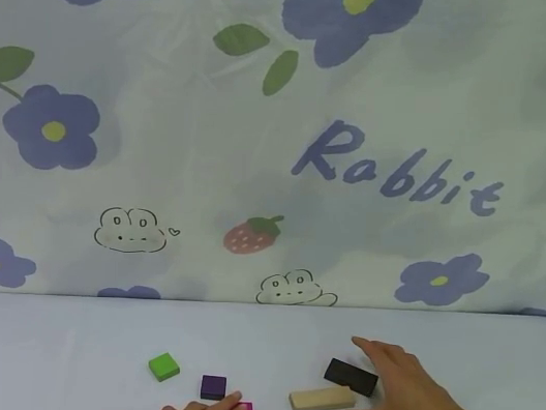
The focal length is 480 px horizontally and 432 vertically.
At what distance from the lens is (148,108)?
1.591 feet

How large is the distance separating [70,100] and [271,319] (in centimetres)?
44.0

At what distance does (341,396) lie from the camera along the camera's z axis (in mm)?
583

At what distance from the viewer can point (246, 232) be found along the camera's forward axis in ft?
2.020

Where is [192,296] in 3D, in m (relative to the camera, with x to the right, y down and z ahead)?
(-0.121, 0.154, 0.707)

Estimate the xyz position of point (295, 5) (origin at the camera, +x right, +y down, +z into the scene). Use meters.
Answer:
(0.016, -0.187, 0.443)

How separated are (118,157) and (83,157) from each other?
0.038m

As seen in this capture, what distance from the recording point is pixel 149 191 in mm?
557

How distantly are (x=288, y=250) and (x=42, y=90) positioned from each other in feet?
1.190

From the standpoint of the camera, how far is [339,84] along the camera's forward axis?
1.634ft

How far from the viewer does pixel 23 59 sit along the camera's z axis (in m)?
0.443

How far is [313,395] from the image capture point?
0.578 metres

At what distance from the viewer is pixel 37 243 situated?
0.608 meters

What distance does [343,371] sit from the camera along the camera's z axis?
61.6 cm

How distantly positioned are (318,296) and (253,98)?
0.363m

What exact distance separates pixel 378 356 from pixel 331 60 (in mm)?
357

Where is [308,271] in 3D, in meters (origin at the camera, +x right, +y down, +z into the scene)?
(0.048, 0.103, 0.680)

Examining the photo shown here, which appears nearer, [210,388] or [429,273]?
[210,388]

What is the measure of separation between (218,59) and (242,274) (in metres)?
0.334
